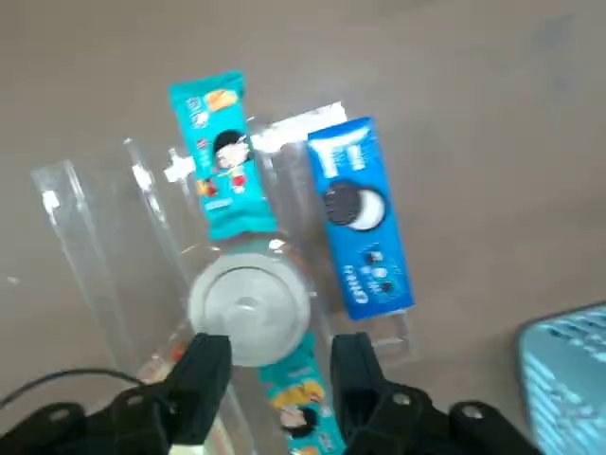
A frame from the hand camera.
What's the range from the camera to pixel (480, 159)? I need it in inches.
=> about 15.9 in
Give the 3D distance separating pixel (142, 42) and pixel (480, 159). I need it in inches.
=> about 15.1 in
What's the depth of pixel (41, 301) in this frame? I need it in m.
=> about 0.415 m
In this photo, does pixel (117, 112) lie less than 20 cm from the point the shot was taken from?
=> nope
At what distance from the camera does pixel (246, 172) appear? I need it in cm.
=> about 27.5 cm
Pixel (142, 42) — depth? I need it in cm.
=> about 37.9 cm
